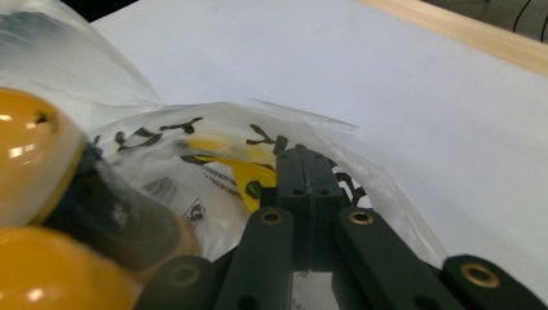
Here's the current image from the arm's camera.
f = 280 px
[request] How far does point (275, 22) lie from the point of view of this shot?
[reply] Approximately 31.9 centimeters.
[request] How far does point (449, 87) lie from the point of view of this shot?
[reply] Approximately 22.7 centimeters.
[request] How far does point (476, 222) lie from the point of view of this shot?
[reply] Approximately 16.6 centimeters.
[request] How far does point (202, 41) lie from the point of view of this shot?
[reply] Approximately 32.3 centimeters.
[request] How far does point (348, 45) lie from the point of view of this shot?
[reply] Approximately 27.6 centimeters.
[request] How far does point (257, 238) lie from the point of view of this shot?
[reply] Approximately 6.3 centimeters.
